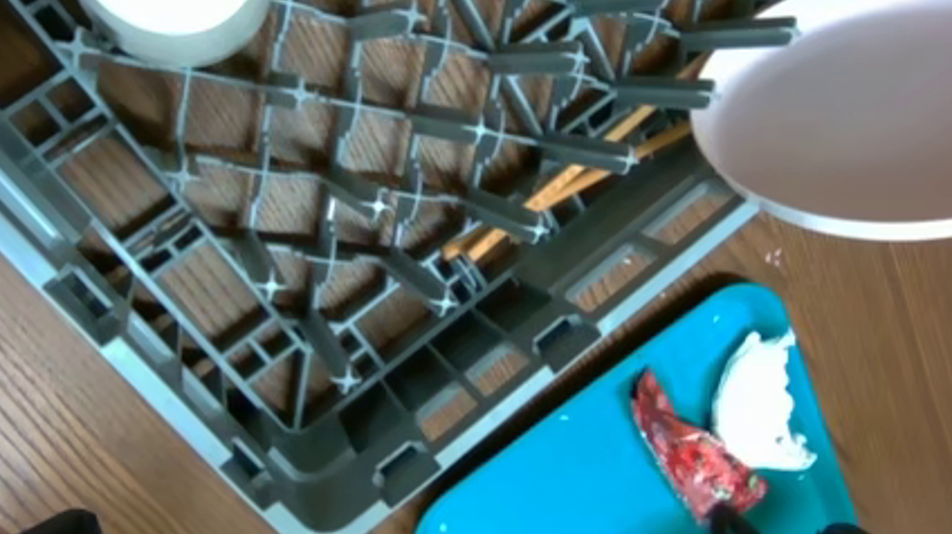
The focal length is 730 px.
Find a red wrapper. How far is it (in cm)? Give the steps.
Pixel: (706, 472)
Endpoints: (665, 474), (705, 432)
Span in pixels = √((705 − 665)² + (474 − 432)²) = 58 px
Real span ≈ 4.0 cm
Depth = focal length × real span ÷ span in pixels = 730 × 4.0 ÷ 58 = 50.3 cm
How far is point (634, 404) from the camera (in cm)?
48.1
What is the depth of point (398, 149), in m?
0.38
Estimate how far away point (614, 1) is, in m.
0.34
